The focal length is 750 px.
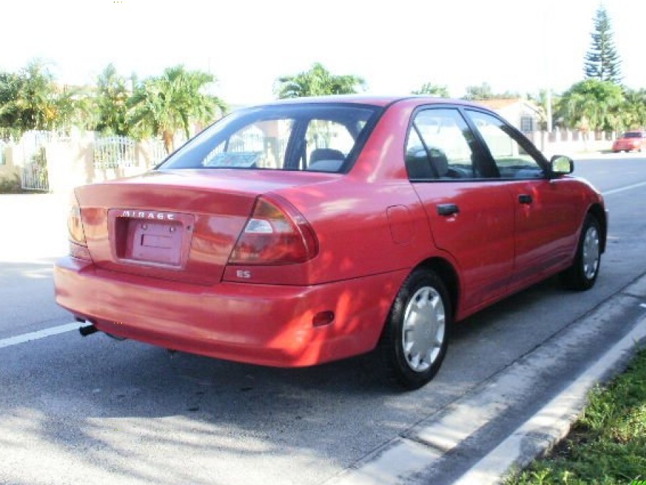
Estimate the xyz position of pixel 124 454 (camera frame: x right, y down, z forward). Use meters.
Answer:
(-0.91, 0.97, 3.44)

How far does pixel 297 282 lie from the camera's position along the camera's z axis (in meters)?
3.42

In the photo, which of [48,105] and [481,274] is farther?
[48,105]

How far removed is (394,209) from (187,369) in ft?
5.47

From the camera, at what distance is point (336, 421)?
3.80 metres

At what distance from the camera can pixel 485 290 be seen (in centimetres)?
478

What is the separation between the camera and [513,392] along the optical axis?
4223mm

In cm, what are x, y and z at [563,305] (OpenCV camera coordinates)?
(197, 52, 610)

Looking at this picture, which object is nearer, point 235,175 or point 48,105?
point 235,175

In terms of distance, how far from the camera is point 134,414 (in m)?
3.89

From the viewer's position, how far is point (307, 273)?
3.42 m

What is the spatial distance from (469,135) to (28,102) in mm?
24690

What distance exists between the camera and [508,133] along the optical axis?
5.49 meters

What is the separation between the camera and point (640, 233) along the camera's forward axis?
10.1 meters

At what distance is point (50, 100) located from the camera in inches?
1062

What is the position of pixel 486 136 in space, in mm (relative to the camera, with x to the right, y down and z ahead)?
(1134, -732, 5142)

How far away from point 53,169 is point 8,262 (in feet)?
47.4

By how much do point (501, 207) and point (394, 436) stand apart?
190cm

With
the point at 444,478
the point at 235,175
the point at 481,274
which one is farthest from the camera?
the point at 481,274

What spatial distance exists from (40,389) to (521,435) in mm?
2647

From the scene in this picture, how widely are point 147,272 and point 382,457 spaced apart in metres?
1.46

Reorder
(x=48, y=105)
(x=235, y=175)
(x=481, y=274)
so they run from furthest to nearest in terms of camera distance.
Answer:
(x=48, y=105)
(x=481, y=274)
(x=235, y=175)

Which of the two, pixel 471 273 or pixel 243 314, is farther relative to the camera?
pixel 471 273
